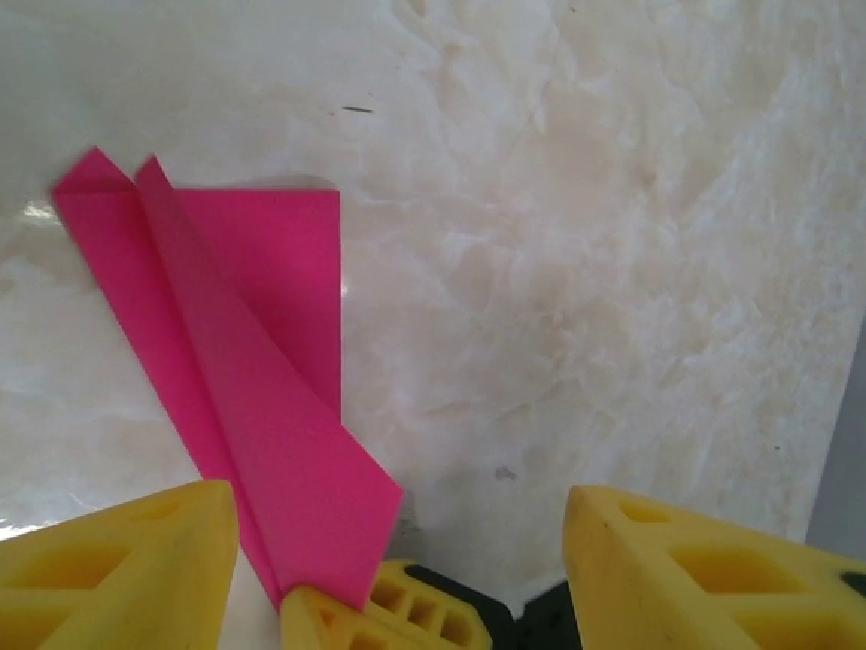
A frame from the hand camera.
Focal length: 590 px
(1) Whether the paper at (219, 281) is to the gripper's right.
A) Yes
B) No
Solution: B
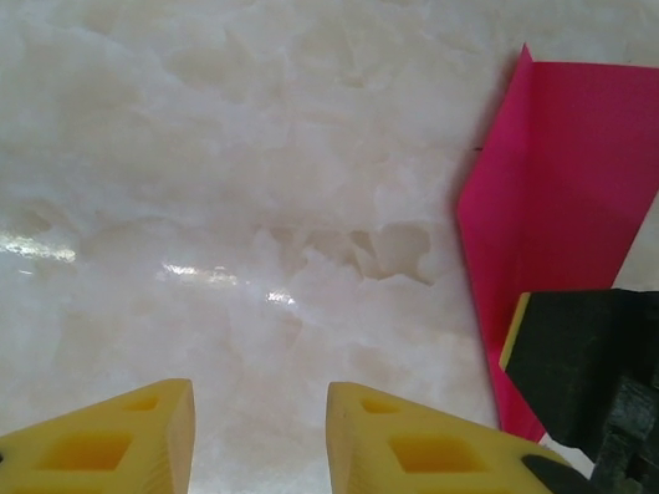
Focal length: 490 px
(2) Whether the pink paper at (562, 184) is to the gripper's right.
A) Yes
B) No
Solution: A
